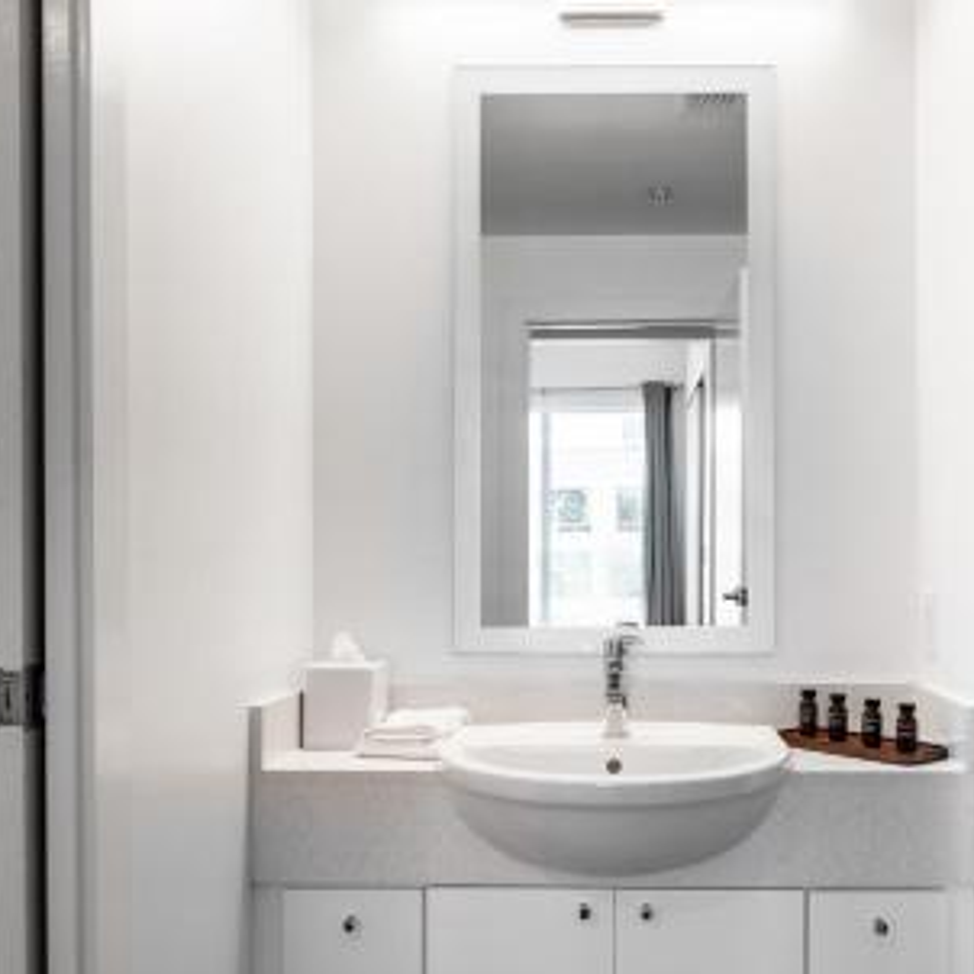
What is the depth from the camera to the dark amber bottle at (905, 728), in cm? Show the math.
Opposite edges: (903, 701), (907, 755)
Actual size across the line of sight ≈ 9.9 cm
Size in the image = sqrt((907 - 903)^2 + (755 - 701)^2) = 54 px
Focal length ≈ 1080 px
Distance from the camera = focal length * actual size / size in the image = 1080 * 9.9 / 54 = 198.0 cm
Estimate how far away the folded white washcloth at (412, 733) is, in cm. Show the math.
Opposite edges: (355, 751), (467, 712)
Actual size across the line of sight ≈ 21.4 cm
Size in the image = sqrt((467 - 355)^2 + (751 - 712)^2) = 119 px
Distance from the camera = focal length * actual size / size in the image = 1080 * 21.4 / 119 = 194.2 cm
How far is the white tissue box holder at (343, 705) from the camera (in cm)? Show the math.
Opposite edges: (342, 661), (342, 750)
Actual size across the line of sight ≈ 16.9 cm
Size in the image = 750 - 661 = 89 px
Distance from the camera = focal length * actual size / size in the image = 1080 * 16.9 / 89 = 205.1 cm
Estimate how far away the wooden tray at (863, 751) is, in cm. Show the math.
Opposite edges: (785, 742), (950, 758)
Actual size across the line of sight ≈ 29.8 cm
Size in the image = sqrt((950 - 785)^2 + (758 - 742)^2) = 166 px
Distance from the camera = focal length * actual size / size in the image = 1080 * 29.8 / 166 = 193.9 cm
